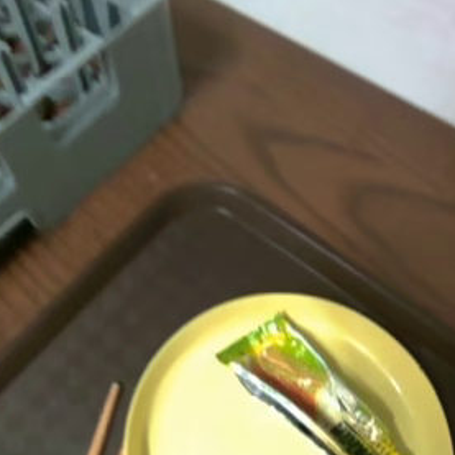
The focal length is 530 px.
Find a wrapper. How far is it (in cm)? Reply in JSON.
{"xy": [283, 370], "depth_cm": 32.2}
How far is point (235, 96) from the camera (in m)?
0.435
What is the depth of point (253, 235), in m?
0.378
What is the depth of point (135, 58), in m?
0.357
